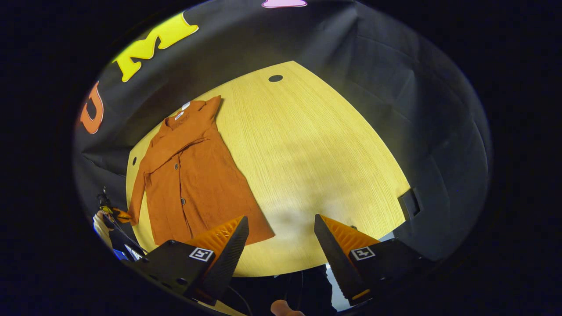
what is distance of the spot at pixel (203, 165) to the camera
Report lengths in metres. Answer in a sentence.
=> The z-distance from the camera to the spot at pixel (203, 165) is 0.337 metres.
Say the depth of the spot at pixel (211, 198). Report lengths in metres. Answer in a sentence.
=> Seen from the camera, the spot at pixel (211, 198) lies at a depth of 0.300 metres.
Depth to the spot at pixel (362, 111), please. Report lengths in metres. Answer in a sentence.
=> The range from the camera to the spot at pixel (362, 111) is 0.664 metres.
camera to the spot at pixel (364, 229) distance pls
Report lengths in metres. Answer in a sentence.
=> Relative to the camera, the spot at pixel (364, 229) sits at a depth of 0.223 metres.
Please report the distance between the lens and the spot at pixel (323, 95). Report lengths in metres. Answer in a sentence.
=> By my estimate, the spot at pixel (323, 95) is 0.377 metres from the camera.
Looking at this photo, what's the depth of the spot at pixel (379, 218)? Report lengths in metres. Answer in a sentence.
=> The estimated depth of the spot at pixel (379, 218) from the camera is 0.224 metres.
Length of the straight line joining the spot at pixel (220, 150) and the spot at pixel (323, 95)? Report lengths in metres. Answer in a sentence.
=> The spot at pixel (220, 150) and the spot at pixel (323, 95) are 0.354 metres apart.
